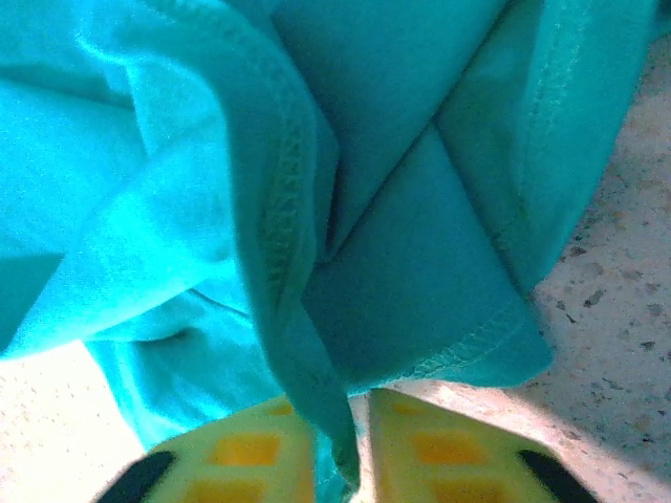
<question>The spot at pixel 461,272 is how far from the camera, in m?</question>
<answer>0.09 meters from the camera.</answer>
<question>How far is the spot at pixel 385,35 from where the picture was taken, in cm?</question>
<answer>9 centimeters or so.</answer>
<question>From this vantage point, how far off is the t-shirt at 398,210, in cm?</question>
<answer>Close to 9 centimeters.</answer>
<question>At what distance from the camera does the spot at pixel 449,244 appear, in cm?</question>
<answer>Estimated at 9 centimeters.</answer>
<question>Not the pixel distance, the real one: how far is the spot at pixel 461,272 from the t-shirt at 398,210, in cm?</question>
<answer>Around 2 centimeters, point to point.</answer>
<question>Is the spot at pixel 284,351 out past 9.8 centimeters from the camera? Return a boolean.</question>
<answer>False</answer>
